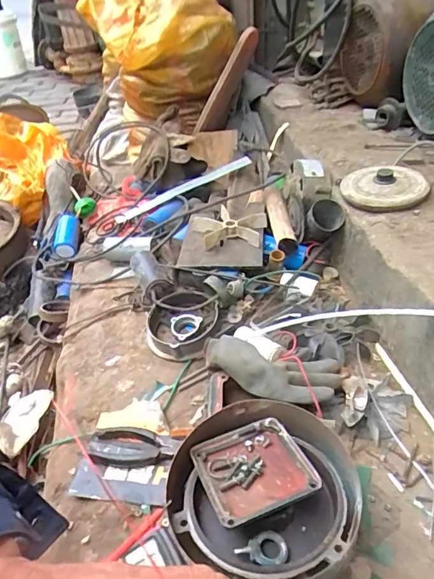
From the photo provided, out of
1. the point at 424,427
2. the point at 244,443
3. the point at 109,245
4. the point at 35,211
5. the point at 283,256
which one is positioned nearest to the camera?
the point at 244,443

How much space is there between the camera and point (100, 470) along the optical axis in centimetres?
61.8

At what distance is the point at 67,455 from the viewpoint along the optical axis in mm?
663

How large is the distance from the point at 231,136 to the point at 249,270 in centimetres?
63.1

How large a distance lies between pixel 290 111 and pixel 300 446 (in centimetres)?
100.6

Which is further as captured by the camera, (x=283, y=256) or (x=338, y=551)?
(x=283, y=256)

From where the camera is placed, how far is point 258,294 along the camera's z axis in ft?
2.758

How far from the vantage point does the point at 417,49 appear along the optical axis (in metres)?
0.900

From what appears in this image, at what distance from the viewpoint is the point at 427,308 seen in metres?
0.565

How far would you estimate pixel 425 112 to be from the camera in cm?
95.9

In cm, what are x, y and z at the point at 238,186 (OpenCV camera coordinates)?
(5.5, -25.9, 117.4)

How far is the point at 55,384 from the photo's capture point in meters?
0.792

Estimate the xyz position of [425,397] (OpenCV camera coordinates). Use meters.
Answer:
(0.285, 0.148, 0.635)

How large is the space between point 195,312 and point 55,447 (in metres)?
0.309

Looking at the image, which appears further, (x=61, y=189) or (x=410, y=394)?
(x=61, y=189)

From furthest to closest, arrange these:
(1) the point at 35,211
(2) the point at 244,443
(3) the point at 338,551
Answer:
(1) the point at 35,211 > (2) the point at 244,443 > (3) the point at 338,551

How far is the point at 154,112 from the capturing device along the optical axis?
4.489ft

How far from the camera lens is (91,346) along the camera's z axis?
2.680 ft

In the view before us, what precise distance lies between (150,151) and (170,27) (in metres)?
0.425

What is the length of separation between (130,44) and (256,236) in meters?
0.589

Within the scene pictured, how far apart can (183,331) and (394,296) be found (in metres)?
0.352

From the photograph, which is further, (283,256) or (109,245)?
(109,245)

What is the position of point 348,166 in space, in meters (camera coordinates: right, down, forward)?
(0.273, -0.256, 0.966)
